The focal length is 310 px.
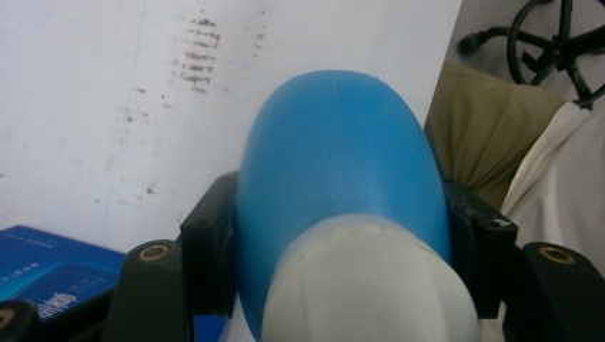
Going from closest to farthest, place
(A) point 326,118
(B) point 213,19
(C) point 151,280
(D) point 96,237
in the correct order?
(C) point 151,280 → (A) point 326,118 → (B) point 213,19 → (D) point 96,237

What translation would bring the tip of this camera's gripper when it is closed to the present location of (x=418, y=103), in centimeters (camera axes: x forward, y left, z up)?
(20.3, -10.9, 7.7)

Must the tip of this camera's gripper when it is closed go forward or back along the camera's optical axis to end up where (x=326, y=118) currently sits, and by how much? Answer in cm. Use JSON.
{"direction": "back", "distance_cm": 3.0}

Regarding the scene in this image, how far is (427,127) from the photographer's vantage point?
46.3 cm

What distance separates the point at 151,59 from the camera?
1.014ft

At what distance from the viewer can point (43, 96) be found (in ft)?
1.026

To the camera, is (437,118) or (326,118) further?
(437,118)

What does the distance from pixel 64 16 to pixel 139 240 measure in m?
0.237

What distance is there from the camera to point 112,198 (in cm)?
32.4

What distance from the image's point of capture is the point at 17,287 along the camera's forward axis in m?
0.239

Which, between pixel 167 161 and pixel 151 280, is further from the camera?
pixel 167 161

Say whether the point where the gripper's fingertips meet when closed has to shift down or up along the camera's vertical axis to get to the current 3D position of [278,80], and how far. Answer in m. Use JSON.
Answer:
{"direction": "up", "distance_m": 0.099}

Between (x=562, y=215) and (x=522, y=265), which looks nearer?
(x=522, y=265)

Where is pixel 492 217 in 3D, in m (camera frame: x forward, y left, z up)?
(0.077, -0.047, -0.011)

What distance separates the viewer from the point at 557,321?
0.053 meters

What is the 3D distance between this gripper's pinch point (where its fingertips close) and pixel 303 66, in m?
0.228

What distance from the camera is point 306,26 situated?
1.008 ft

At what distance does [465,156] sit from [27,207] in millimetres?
550

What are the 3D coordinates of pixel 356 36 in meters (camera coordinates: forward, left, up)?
(0.309, -0.053, 0.135)

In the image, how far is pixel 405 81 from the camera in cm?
31.4

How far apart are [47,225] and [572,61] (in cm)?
111.3

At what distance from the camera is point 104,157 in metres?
0.320

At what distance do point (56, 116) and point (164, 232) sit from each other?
6.41 inches

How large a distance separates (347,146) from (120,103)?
0.313 meters

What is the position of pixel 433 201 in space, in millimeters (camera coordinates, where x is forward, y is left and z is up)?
(84, -35, -8)

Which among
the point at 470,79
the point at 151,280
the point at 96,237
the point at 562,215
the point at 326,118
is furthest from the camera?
the point at 470,79

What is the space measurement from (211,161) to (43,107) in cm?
18.0
